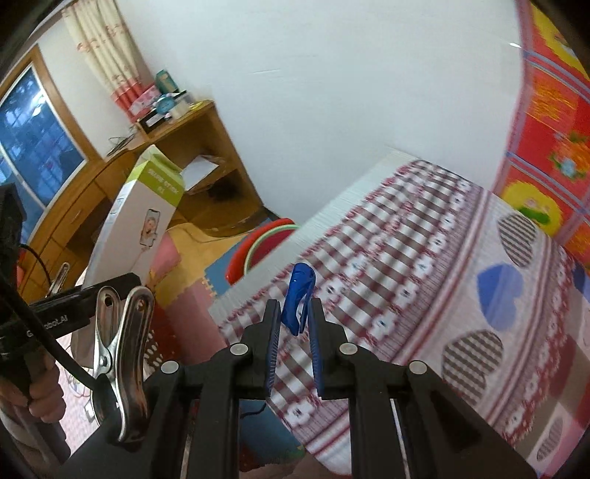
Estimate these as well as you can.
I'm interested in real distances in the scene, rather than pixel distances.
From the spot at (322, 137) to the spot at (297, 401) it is 20.4 in.
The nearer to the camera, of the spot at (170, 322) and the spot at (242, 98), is the spot at (242, 98).
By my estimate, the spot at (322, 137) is 19.3 in from the camera.
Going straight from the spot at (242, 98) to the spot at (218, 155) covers 22.6 in.
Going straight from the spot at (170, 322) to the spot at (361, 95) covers 55.5 in.
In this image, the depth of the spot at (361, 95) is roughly 12.5 in.
